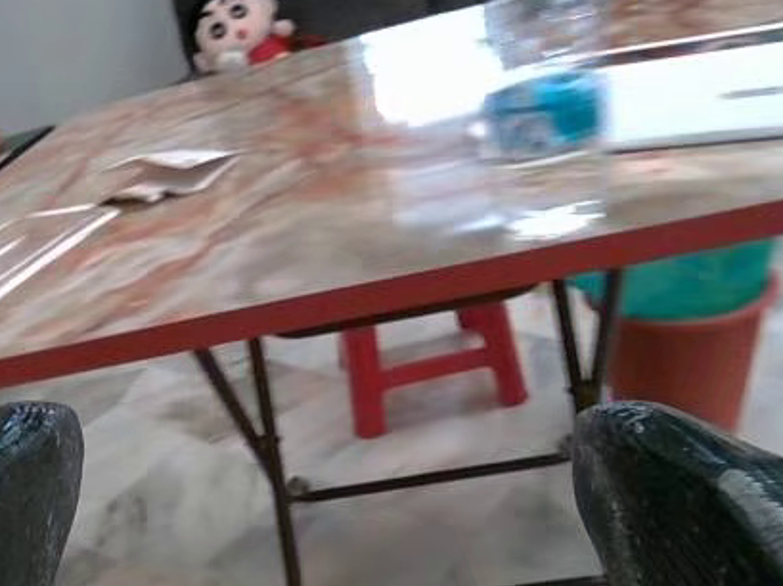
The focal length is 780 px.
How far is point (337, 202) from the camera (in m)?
0.49
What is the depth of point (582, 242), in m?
0.36
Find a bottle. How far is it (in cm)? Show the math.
Location: (544, 102)
Edges: (499, 76), (595, 72)
Span in the image = √((595 − 499)² + (76 − 72)²) = 96 px
Real span ≈ 4.3 cm
Depth = focal length × real span ÷ span in the image = 780 × 4.3 ÷ 96 = 34.9 cm
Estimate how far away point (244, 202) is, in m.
0.54
